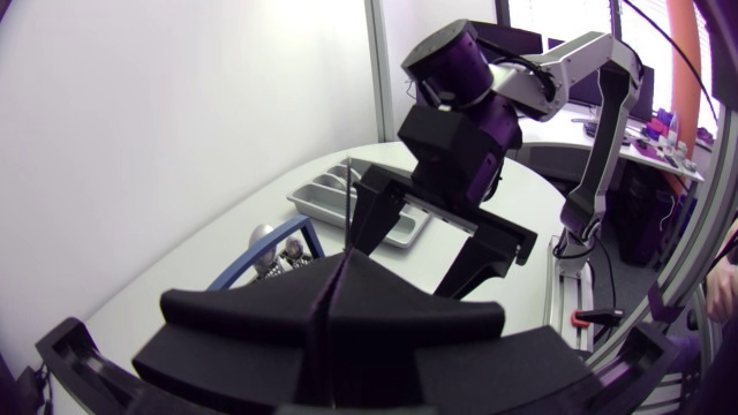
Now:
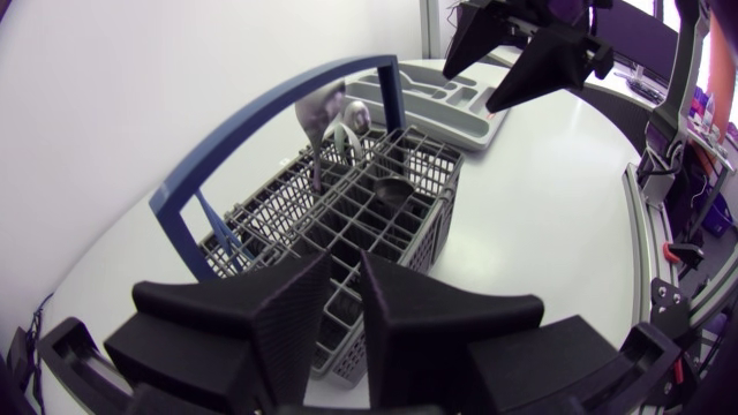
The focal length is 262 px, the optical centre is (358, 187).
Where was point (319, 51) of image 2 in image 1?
[284, 144]
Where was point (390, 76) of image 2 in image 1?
[306, 230]
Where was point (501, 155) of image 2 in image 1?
[425, 248]
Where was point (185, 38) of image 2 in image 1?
[168, 141]
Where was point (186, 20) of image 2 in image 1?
[168, 124]
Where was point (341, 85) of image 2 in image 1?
[274, 242]
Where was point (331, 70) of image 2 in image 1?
[261, 251]
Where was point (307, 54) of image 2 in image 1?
[273, 149]
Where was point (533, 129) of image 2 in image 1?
hidden
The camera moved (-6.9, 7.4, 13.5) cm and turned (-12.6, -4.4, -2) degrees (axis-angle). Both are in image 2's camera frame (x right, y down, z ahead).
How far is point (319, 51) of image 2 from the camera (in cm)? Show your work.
Same point in image 1: (284, 144)
Lens distortion: too large to triangulate
Depth ≈ 78.4 cm
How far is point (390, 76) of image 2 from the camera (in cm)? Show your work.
Same point in image 1: (306, 230)
Lens distortion: too large to triangulate
Depth ≈ 20.8 cm
